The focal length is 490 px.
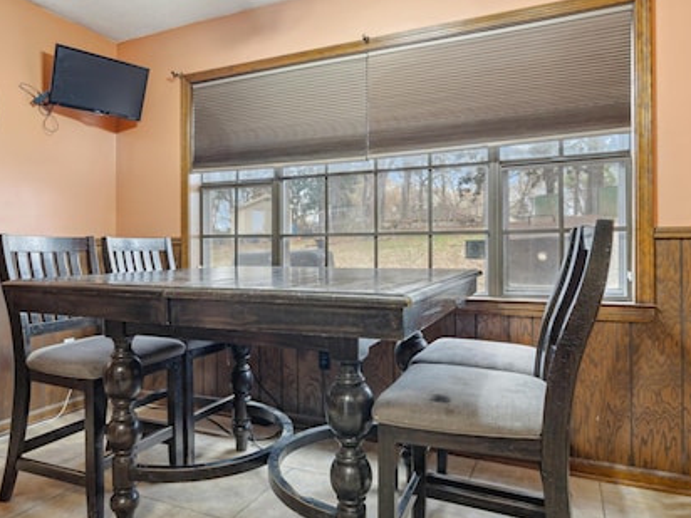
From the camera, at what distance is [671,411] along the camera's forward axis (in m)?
2.09

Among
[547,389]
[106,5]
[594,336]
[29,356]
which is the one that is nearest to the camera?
[547,389]

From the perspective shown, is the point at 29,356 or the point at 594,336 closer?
the point at 29,356

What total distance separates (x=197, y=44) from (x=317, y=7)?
0.83m

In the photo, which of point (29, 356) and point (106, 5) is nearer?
point (29, 356)

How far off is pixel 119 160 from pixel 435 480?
2.77 meters

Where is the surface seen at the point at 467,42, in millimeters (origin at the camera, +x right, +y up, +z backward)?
(581, 1047, -2388)

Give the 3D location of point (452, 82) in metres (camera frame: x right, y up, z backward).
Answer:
(0.51, 0.86, -2.42)

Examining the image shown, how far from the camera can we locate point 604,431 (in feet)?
7.13

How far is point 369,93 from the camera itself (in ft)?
8.44

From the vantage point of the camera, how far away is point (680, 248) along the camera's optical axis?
81.5 inches

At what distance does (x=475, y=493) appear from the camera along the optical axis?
1582 millimetres

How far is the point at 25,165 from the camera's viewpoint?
2632 mm

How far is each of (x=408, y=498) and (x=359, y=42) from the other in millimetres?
2150

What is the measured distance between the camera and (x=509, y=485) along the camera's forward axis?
2076mm

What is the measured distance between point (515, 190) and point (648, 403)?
3.50 ft

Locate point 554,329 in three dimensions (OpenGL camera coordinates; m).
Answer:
(0.62, -0.21, -1.52)

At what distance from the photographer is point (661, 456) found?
2.10 meters

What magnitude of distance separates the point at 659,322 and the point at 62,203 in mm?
3154

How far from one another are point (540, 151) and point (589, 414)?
120cm

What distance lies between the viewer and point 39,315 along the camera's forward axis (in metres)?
1.89

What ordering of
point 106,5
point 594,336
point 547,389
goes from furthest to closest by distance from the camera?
point 106,5 → point 594,336 → point 547,389

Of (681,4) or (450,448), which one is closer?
(450,448)
